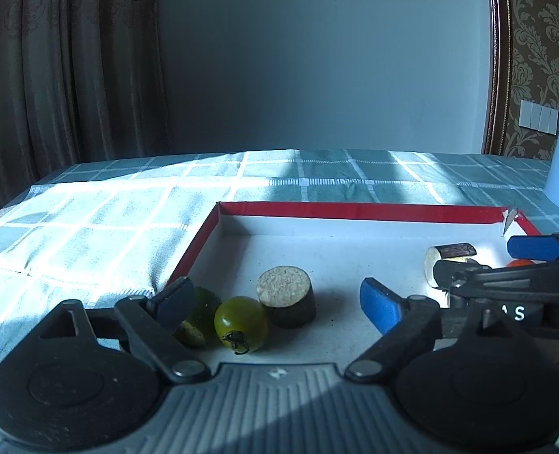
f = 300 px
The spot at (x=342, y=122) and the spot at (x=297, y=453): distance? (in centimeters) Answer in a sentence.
It's about 107 cm.
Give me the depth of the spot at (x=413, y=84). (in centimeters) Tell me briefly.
Close to 86 cm.
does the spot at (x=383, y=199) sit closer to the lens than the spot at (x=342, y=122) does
Yes.
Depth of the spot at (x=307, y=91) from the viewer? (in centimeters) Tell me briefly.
Looks like 97 cm.
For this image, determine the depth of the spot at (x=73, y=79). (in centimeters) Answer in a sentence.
That's 68 cm.
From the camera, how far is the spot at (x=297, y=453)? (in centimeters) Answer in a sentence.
The camera is 4 cm from the spot at (x=297, y=453).
